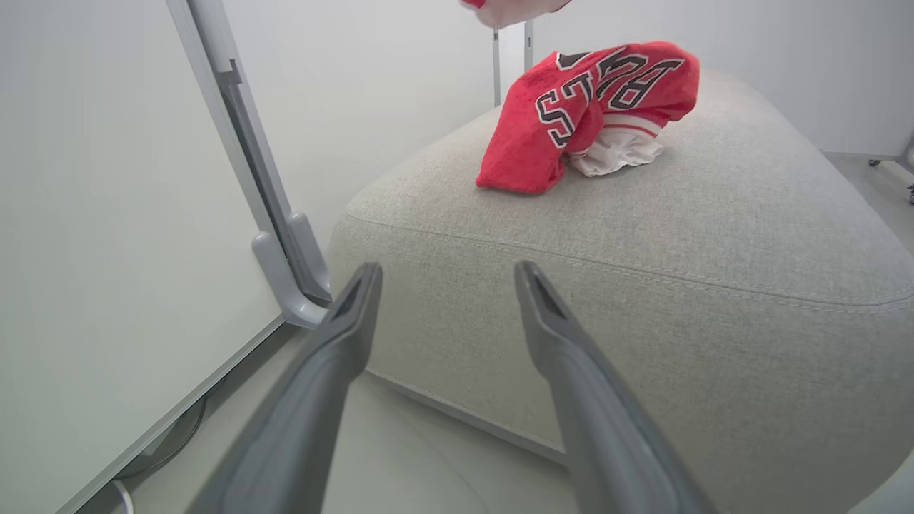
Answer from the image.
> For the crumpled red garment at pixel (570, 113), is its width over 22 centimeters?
no
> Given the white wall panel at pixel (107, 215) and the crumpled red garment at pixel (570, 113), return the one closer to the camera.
the crumpled red garment
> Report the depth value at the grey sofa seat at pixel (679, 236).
about 26.3 centimeters
